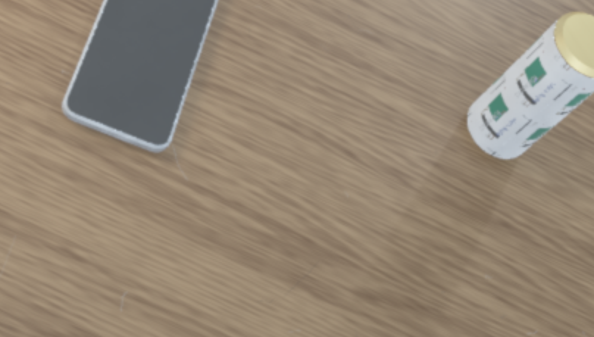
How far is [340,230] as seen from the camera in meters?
0.816

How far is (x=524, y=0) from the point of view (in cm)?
97.9

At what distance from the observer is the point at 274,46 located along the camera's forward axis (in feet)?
2.836

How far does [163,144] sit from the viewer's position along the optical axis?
0.785 metres

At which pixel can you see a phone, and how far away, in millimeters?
[143,47], 812 millimeters

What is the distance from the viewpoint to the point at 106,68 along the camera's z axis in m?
0.794

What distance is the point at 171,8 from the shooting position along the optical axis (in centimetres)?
83.6

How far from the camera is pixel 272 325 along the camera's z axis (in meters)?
0.765

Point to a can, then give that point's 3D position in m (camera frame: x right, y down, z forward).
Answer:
(544, 84), at (0.172, -0.058, 0.807)
